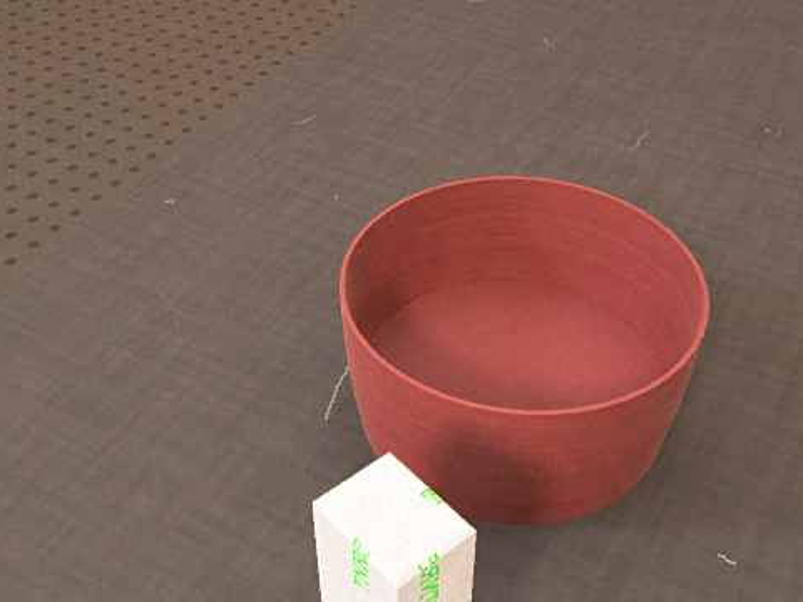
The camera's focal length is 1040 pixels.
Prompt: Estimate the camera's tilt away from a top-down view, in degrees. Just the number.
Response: 49

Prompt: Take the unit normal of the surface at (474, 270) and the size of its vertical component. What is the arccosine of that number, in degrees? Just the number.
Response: 83

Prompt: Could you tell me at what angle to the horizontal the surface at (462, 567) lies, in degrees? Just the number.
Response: 90

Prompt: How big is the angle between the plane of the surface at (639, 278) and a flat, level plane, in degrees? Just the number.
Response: 85

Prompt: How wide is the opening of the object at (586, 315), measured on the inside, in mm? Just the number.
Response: 84

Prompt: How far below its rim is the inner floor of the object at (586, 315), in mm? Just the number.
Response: 33

